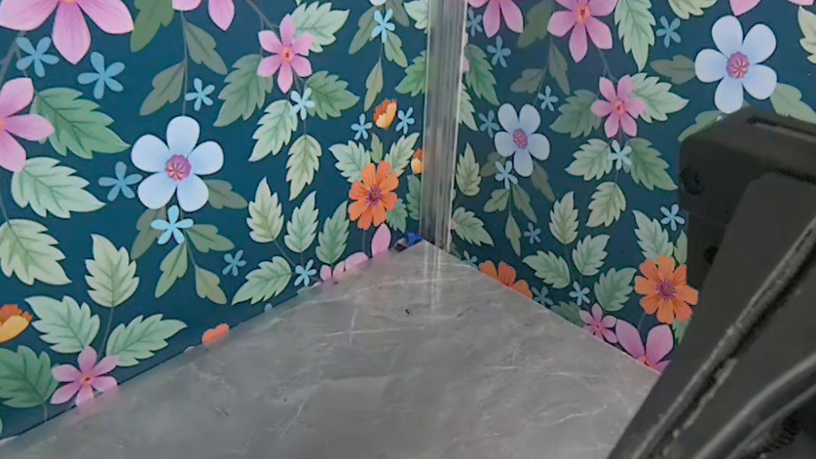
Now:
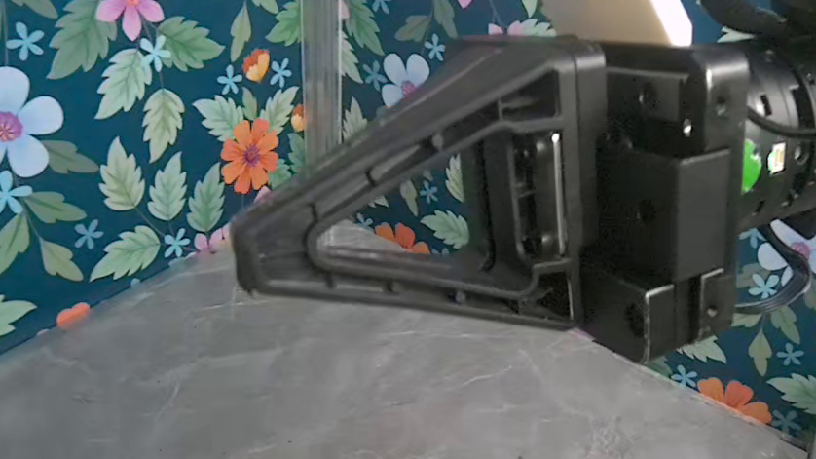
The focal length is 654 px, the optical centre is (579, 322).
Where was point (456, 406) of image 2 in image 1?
[552, 442]
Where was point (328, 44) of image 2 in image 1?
[449, 95]
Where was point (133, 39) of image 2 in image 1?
[285, 91]
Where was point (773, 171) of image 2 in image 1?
moved
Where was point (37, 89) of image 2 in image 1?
[205, 135]
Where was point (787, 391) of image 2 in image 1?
out of view
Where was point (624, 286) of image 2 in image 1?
moved
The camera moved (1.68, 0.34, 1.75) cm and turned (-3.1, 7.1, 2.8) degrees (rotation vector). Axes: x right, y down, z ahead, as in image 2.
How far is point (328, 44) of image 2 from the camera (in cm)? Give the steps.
In image 1: (449, 95)
Lens distortion: small, but non-square pixels can throw off triangulation
Depth ≈ 81.2 cm
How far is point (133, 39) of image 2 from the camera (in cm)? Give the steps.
In image 1: (285, 91)
Lens distortion: small, but non-square pixels can throw off triangulation
Depth ≈ 62.1 cm
